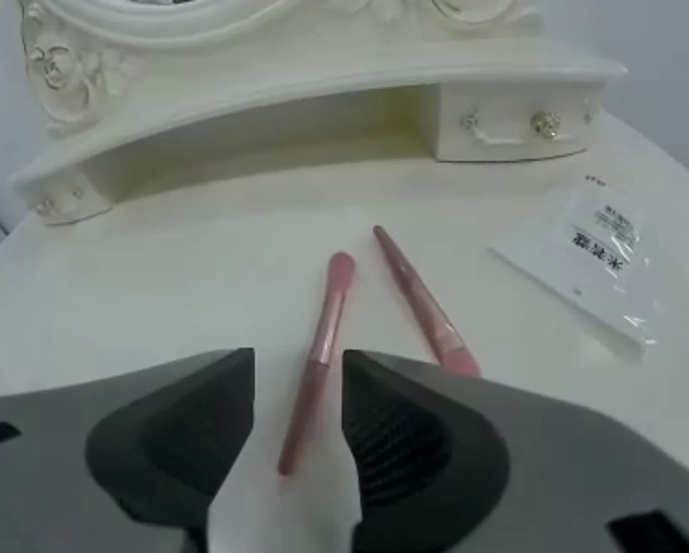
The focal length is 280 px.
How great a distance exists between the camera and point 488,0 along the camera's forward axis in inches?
7.59

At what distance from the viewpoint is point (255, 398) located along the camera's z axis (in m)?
0.13

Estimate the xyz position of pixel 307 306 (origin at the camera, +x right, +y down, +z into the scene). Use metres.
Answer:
(-0.021, 0.018, 0.166)

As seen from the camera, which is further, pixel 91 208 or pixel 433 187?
pixel 91 208

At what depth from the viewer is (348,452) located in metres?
0.12

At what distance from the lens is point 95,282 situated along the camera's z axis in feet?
0.65

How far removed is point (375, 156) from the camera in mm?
263

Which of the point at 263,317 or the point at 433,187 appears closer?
the point at 263,317

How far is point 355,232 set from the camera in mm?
199

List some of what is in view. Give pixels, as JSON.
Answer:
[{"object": "clear sachet", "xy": [597, 250]}]

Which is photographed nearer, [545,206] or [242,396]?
[242,396]

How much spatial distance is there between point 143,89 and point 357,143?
11.19 inches

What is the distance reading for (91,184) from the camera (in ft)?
0.78

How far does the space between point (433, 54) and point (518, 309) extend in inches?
8.57

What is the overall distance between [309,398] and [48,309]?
0.853 ft

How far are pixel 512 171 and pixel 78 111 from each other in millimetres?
547

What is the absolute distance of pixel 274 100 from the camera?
18.6cm

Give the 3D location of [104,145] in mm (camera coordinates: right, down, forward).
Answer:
(-238, -122, 193)
